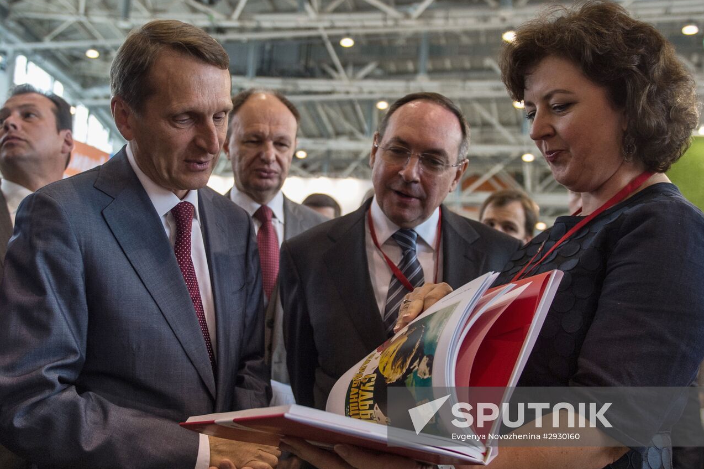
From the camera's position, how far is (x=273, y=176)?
131 inches

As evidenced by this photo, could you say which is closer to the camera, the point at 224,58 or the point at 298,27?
the point at 224,58

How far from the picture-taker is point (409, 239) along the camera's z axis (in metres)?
2.28

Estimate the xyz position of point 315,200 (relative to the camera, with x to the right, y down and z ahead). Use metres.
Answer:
(-0.30, -0.28, 5.40)

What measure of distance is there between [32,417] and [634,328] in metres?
1.26

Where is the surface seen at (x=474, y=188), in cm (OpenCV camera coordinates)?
(357, -133, 1917)

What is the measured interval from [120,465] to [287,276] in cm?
99

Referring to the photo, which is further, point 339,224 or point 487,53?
point 487,53

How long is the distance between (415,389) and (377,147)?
1414 millimetres

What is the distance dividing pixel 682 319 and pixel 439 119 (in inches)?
48.9

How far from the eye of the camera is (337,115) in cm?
1742

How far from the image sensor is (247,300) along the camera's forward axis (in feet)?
6.58

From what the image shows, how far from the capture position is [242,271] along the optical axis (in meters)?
2.01

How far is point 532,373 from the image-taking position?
1.41 meters

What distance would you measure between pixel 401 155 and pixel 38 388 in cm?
134

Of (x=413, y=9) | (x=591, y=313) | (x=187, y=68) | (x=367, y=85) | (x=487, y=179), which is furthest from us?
(x=487, y=179)

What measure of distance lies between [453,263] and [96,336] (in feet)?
3.86

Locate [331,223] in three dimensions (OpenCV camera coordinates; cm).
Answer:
(-7, -4, 238)

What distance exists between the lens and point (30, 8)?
13.6 metres

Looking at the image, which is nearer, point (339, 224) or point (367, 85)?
point (339, 224)

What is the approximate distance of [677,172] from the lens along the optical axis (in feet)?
12.9

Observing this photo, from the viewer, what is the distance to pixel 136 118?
1782 millimetres

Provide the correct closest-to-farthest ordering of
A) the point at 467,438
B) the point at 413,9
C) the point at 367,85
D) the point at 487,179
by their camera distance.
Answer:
the point at 467,438, the point at 413,9, the point at 367,85, the point at 487,179
